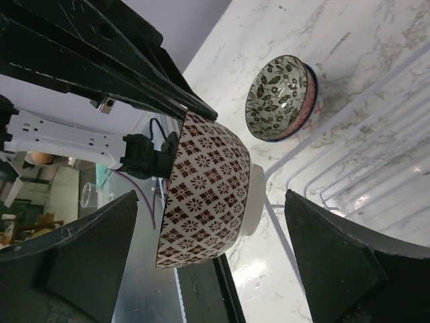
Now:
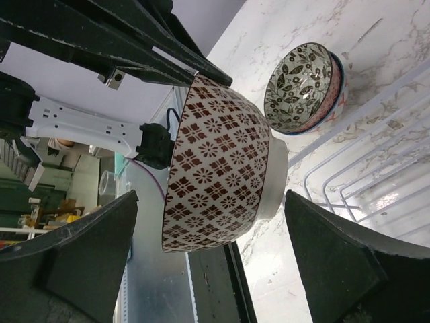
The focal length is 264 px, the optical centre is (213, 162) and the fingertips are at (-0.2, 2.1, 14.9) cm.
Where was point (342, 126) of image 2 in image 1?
[319, 133]
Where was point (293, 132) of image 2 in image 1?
[274, 140]
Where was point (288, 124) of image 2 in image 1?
[269, 131]
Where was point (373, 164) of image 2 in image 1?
[348, 167]
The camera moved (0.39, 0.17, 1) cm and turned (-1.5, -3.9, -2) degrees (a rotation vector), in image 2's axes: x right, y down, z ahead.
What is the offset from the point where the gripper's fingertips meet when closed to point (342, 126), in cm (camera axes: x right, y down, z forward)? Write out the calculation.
Match in image 1: (319, 133)
Lens distortion: small
Corrected for the turn = (319, 133) rotated by (1.5, 3.9, 2) degrees = (342, 129)
Disparity in y = 129 - 126 = 3 px, too small to triangulate
Depth ~ 23.2 cm
Right of the camera ~ 11.5 cm
Down from the camera ~ -3.1 cm
Offset = (right, down, depth) - fingertips = (11.5, -3.1, 23.2) - (-0.2, 2.1, 14.9) = (11.7, -5.2, 8.3) cm
Between the fingers? no
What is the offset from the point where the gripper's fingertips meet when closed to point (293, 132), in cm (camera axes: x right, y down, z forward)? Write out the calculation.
Match in image 1: (274, 140)
Lens distortion: small
Corrected for the turn = (274, 140) rotated by (1.5, 3.9, 2) degrees = (294, 135)
Disparity in y = 135 - 132 = 3 px, too small to triangulate
Depth ~ 33.7 cm
Right of the camera ~ 10.3 cm
Down from the camera ~ -3.7 cm
Offset = (right, down, depth) - fingertips = (10.3, -3.7, 33.7) - (-0.2, 2.1, 14.9) = (10.5, -5.8, 18.8) cm
Between the fingers? no
